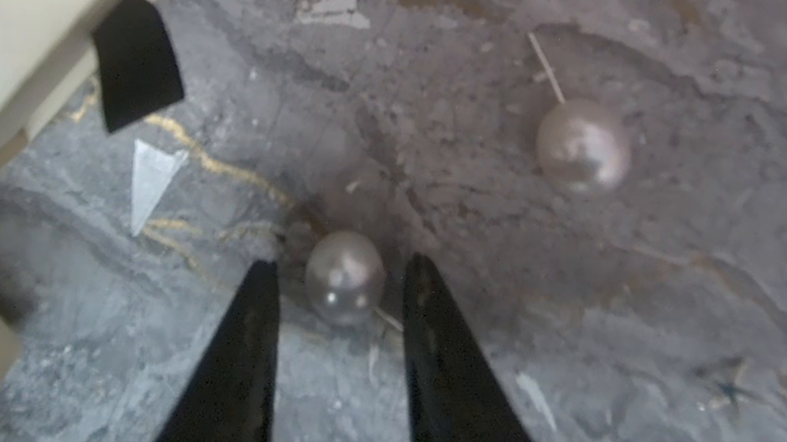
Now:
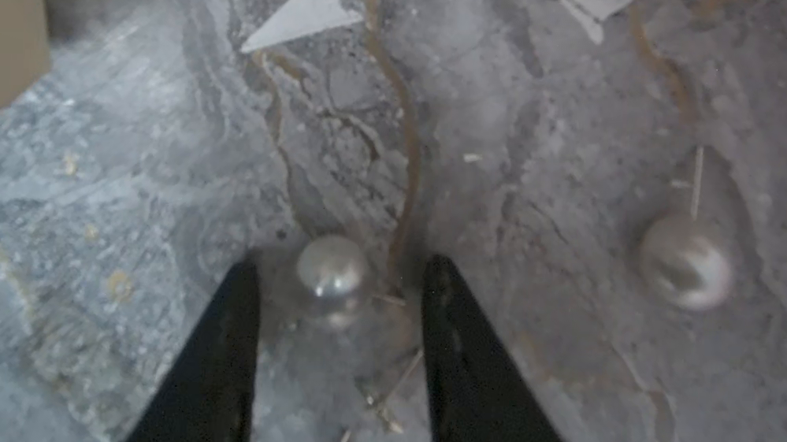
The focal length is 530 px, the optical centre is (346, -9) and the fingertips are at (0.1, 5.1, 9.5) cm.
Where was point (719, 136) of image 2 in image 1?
[541, 10]
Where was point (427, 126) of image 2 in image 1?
[299, 189]
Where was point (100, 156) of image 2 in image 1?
[113, 371]
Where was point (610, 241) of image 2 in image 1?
[526, 165]
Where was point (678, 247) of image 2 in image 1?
[557, 142]
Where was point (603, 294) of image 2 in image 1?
[563, 211]
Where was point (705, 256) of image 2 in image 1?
[584, 135]
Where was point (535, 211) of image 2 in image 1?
[440, 188]
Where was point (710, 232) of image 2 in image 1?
[605, 96]
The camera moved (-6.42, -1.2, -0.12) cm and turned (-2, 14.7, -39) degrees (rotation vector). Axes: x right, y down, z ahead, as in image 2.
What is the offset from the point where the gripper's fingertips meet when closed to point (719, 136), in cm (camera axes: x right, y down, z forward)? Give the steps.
Match in image 1: (541, 10)
Lens distortion: small
With the camera's turn undone = (541, 10) rotated by (2, -14.7, 39) degrees = (361, 61)
Parallax in x = 361 − 719 = -358 px
Pixels from centre = 361 − 346 = 15 px
Depth = (focal length × move right − pixels from centre × move ahead) / parallax = (530 × (-6.42) − 15 × (-0.12)) / (-358) = (-3402.6 − (-1.8)) / (-358) = -3400.8 / (-358) = 9.5 cm
Right of the camera ≈ 6.7 cm
Down from the camera ≈ 2.4 cm
From the fingertips = (right, down, depth) − fingertips = (6.7, 2.4, 9.5) − (0.1, 5.1, 9.5) = (6.6, -2.7, 0.0) cm
Between the fingers? no
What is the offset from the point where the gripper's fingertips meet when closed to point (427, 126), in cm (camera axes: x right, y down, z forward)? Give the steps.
Match in image 1: (299, 189)
Lens distortion: small
With the camera's turn undone = (299, 189) rotated by (2, -14.7, 39) degrees = (47, 60)
Parallax in x = 47 − 427 = -380 px
Pixels from centre = 47 − 346 = -299 px
Depth = (focal length × move right − pixels from centre × move ahead) / parallax = (530 × (-6.42) − (-299) × (-0.12)) / (-380) = (-3402.6 − 35.88) / (-380) = -3438.48 / (-380) = 9.0 cm
Right of the camera = (x − centre x) × depth / focal length = (427 − 346) × 9.0 / 530 = 1.4 cm
Down from the camera = (y − centre y) × depth / focal length = (126 − (-9)) × 9.0 / 530 = 2.3 cm
From the fingertips = (right, down, depth) − fingertips = (1.4, 2.3, 9.0) − (0.1, 5.1, 9.5) = (1.3, -2.8, -0.5) cm
Between the fingers? no
